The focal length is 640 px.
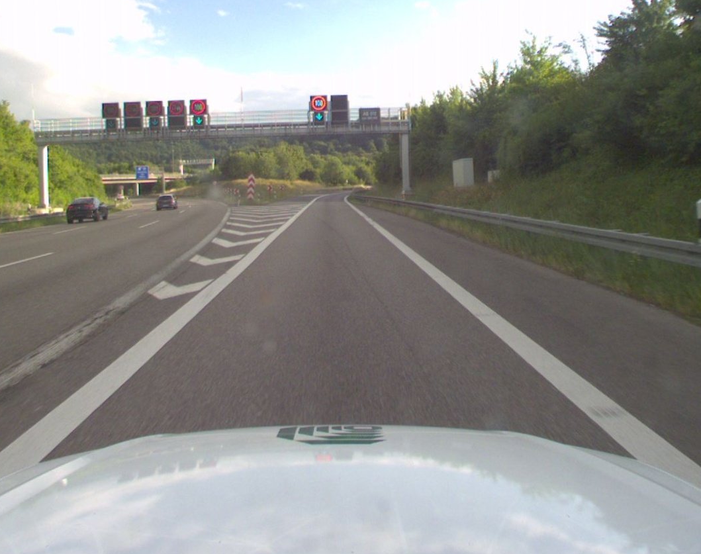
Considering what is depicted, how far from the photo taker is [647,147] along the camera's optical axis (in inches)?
804

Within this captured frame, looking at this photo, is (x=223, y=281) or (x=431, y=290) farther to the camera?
(x=223, y=281)

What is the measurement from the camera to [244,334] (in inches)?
272

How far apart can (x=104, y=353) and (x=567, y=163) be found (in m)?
25.5

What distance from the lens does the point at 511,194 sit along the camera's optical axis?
2942 centimetres

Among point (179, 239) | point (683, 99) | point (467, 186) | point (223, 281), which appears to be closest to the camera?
point (223, 281)

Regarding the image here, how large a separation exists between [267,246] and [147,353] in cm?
1130

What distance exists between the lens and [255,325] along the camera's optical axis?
7387mm

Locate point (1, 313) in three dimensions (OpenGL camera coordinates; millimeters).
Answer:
(-4441, -437, -8082)

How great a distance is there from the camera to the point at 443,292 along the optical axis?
9.63 m

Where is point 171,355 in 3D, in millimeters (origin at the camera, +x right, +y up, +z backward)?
(-1693, -706, -6103)

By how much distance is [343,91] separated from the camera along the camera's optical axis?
5032 centimetres

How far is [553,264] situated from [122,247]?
11.4 m

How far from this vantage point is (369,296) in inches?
362

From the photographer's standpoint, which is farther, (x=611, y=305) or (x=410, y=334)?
(x=611, y=305)

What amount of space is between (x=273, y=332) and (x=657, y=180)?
15.4 metres

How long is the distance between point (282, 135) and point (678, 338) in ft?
154

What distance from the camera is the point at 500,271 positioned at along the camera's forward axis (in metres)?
11.9

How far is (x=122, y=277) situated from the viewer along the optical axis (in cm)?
1124

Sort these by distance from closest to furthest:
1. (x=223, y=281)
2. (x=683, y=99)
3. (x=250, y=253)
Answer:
(x=223, y=281), (x=250, y=253), (x=683, y=99)

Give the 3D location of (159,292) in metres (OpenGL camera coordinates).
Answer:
(-2.93, -0.20, -9.73)

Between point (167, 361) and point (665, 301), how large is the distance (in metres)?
6.24

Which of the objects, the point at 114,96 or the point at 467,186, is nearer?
the point at 467,186
